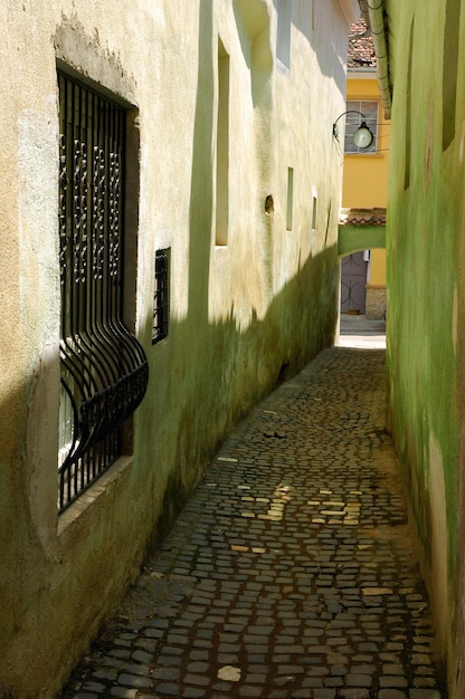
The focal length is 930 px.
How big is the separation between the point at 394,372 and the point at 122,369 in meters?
5.23

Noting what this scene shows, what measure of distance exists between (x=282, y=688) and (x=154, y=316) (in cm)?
276

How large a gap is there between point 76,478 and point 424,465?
2452 millimetres

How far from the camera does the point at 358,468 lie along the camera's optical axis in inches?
361

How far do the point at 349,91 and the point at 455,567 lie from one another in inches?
1005

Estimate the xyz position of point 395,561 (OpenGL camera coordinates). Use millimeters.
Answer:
(1148, -1495, -6562)

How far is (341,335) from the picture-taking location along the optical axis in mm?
27141

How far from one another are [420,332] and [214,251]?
2671mm

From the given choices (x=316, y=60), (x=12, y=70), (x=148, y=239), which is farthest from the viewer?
(x=316, y=60)

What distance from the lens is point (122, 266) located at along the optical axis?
567 cm

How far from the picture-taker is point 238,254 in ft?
33.8

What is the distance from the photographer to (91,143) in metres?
4.99

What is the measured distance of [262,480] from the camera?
8.62 m

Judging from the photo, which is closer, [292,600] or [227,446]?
[292,600]

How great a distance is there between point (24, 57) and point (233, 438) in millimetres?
6779

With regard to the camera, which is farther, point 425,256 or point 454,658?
point 425,256

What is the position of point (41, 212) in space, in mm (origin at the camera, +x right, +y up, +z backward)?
(-809, 582, -3949)

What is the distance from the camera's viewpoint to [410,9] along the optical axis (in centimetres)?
824

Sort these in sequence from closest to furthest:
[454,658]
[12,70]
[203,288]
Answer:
[12,70], [454,658], [203,288]

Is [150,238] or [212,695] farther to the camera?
[150,238]

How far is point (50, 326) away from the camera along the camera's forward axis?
4.12 meters

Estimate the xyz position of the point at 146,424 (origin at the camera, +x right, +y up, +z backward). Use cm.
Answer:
(-57, -50, -616)

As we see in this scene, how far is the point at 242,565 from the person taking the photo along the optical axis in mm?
6586
